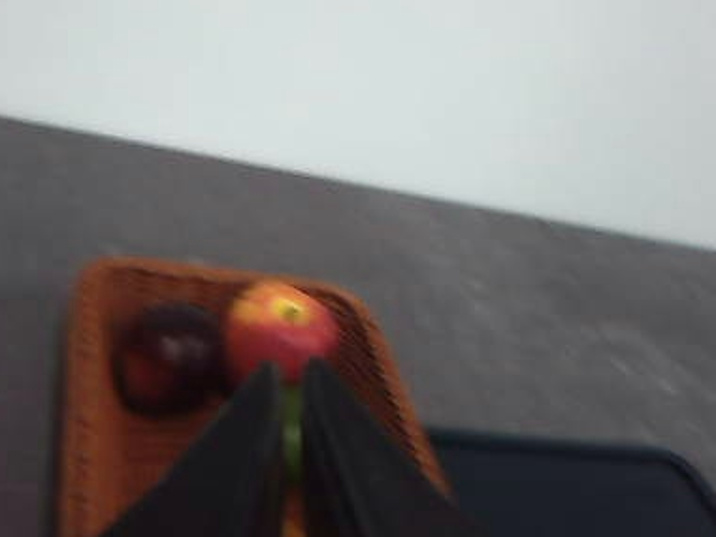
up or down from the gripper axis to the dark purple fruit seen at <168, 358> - down
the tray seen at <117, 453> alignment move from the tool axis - left by 96 millimetres and down by 231 millimetres
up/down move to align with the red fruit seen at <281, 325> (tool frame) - down by 184 millimetres
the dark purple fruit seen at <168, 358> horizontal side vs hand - left
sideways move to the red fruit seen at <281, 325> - left by 8 millimetres
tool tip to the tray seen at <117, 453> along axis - 279 millimetres
